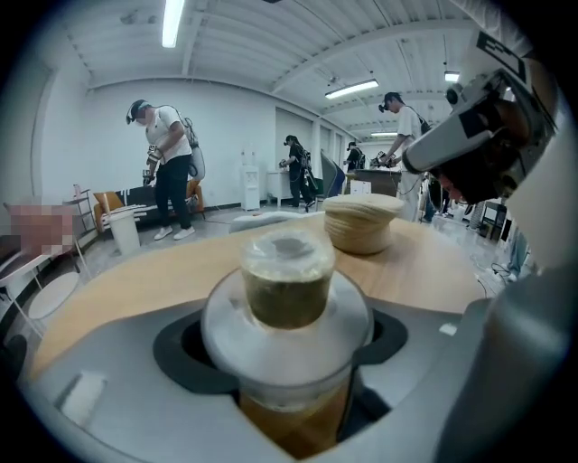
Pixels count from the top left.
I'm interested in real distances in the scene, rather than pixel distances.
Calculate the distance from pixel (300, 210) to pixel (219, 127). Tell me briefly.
approx 2.42 m
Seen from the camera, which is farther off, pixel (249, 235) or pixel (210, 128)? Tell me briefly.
Pixel (210, 128) sits farther back.
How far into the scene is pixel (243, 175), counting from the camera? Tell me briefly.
Approximately 2.37 m.
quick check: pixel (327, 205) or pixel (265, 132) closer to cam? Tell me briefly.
That's pixel (327, 205).
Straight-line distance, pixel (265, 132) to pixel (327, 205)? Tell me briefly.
roughly 3.51 m
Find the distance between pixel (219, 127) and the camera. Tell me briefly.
2.19 m or so.
